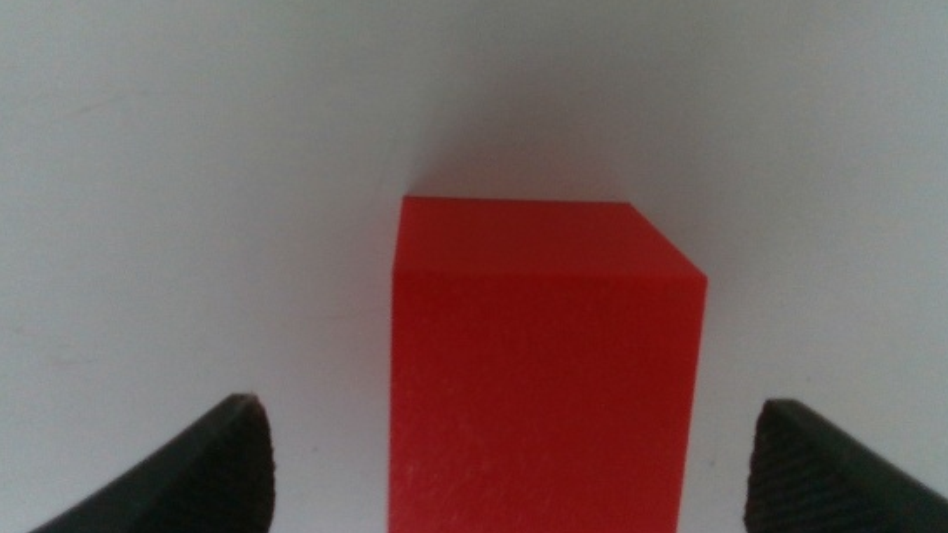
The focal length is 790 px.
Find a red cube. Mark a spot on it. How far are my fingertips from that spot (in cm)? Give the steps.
Where the fingertips would meet: pixel (507, 460), depth ≈ 11.9 cm
Red cube: pixel (542, 373), depth ≈ 11.8 cm
Forward = object depth − fingertip depth = 11.8 − 11.9 = -0.1 cm
Right of the fingertips ≈ 0.5 cm
Down from the fingertips ≈ -1.3 cm
Distance = √(forward² + right² + down²) = √((-0.1)² + 0.5² + (-1.3)²) = 1.4 cm
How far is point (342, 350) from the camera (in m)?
0.168
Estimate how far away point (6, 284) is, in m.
0.160
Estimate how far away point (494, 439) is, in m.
0.120
